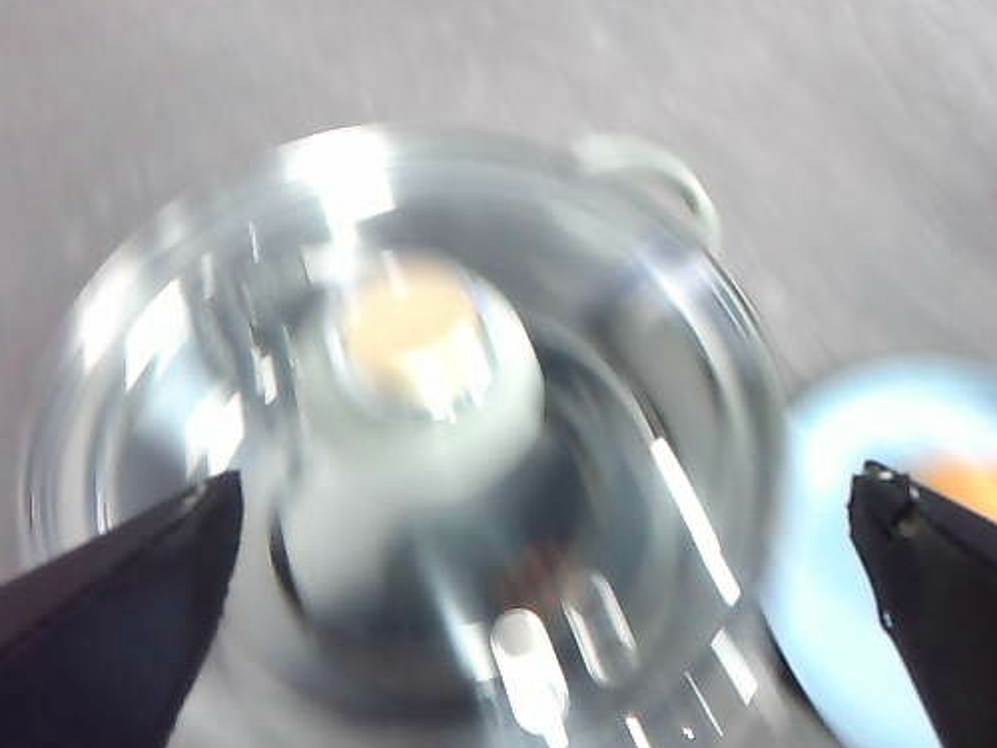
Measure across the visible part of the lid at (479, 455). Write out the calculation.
Physical span ≈ 24.2 cm
Edges: (26, 455), (778, 455)
Span in the image = 778 - 26 = 752 px
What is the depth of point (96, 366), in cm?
29.8
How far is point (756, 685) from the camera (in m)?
0.389
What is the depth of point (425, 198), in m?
0.357
